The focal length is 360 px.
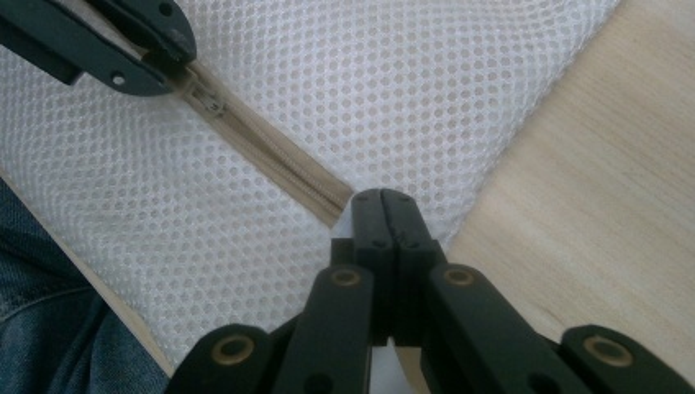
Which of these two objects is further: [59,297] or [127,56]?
[59,297]

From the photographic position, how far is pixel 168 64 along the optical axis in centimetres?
10.9

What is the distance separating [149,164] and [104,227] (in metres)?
0.025

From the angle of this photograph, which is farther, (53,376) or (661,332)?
(53,376)

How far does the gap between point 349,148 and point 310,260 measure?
3.9 centimetres

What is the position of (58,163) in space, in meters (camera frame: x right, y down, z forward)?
(-0.103, -0.012, 0.126)

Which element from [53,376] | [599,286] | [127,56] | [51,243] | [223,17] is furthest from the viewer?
[51,243]

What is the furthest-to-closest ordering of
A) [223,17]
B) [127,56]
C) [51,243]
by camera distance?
1. [51,243]
2. [223,17]
3. [127,56]

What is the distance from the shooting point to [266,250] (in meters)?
0.113

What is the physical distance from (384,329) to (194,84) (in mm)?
101

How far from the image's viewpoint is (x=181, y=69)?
115 mm

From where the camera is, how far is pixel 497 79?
0.113 m

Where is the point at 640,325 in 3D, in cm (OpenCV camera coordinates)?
(8.6, 3.8, 10.4)

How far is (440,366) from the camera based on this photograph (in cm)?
6.4

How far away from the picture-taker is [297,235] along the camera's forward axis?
0.364 feet

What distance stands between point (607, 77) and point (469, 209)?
0.205 feet

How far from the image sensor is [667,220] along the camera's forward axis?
4.20 inches

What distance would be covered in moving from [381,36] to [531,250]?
0.086m

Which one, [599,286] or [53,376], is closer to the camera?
[599,286]

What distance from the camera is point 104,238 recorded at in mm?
117

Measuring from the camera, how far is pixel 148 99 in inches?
4.86

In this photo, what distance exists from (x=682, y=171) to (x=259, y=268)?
0.133 m

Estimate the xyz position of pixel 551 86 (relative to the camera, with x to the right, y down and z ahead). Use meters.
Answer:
(0.066, -0.036, 0.114)
